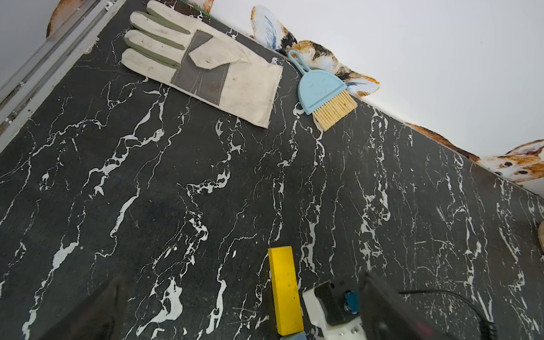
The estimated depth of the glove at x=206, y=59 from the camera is thirty-six centimetres.
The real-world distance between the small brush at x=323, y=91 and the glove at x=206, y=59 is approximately twenty-two centimetres.
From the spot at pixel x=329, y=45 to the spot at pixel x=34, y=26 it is forty-eight centimetres.
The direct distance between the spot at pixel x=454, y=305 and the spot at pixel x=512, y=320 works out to thirteen centimetres.
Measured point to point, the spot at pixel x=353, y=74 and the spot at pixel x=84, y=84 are forty-seven centimetres apart.
